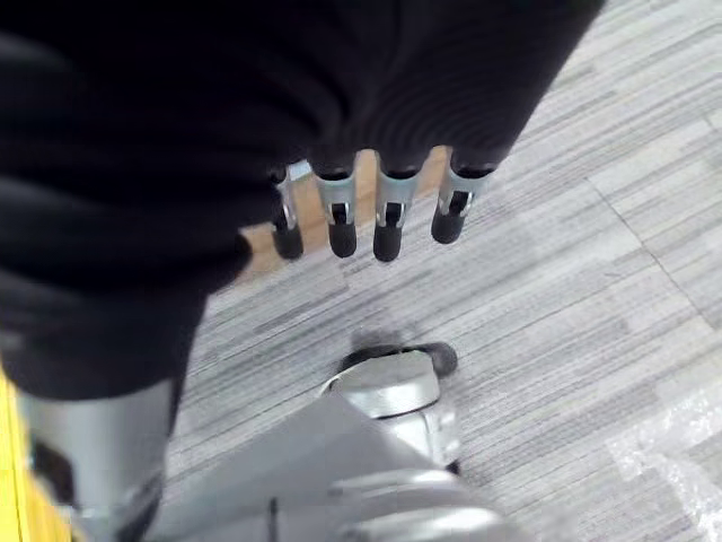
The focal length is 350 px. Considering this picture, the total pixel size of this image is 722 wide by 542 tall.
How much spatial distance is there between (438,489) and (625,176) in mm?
689

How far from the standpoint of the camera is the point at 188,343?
82 millimetres

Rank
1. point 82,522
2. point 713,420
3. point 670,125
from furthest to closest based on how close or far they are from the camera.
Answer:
point 670,125, point 713,420, point 82,522

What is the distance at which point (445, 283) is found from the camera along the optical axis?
0.639 metres

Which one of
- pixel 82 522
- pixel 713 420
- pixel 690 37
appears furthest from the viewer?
pixel 690 37

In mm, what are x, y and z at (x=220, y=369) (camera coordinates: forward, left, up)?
(612, 212, -141)

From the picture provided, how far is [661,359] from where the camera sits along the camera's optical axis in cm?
53.7

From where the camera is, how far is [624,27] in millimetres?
715

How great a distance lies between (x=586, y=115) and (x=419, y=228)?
15.02 inches

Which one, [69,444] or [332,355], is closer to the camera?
[69,444]

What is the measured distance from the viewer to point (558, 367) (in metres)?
0.562

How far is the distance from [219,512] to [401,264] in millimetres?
530

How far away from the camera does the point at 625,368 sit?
54.3cm

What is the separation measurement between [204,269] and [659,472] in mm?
688

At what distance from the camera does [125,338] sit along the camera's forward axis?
64mm

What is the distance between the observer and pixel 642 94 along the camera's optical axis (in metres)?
0.667

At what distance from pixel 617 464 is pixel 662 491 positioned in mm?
63

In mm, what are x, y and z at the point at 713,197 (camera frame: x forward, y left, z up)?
(591, -621, 152)

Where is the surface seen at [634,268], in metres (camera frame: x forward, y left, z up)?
(0.584, -0.476, 0.032)

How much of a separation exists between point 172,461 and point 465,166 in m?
0.664

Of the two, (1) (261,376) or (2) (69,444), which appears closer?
(2) (69,444)

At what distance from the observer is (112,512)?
4.12 inches

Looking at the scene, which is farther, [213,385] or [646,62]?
[646,62]
